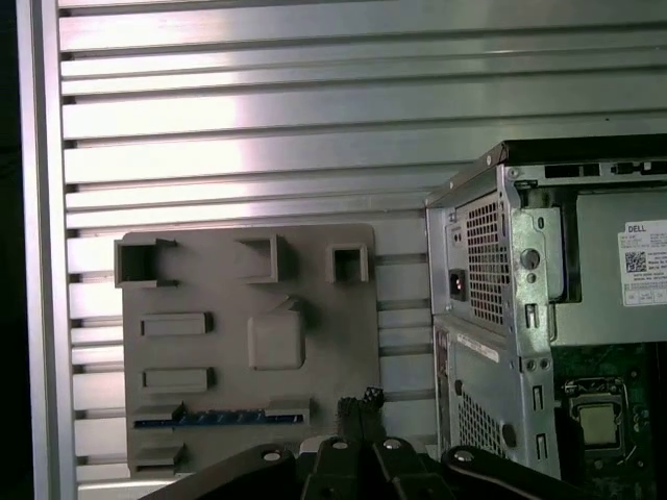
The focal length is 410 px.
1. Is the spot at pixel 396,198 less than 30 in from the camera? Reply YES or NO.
YES
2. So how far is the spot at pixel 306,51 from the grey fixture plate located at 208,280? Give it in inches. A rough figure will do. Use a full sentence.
The spot at pixel 306,51 and the grey fixture plate located at 208,280 sit about 9 in from each other.
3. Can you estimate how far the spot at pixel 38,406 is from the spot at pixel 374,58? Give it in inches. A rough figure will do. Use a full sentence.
The estimated distance from the spot at pixel 38,406 to the spot at pixel 374,58 is 17 in.
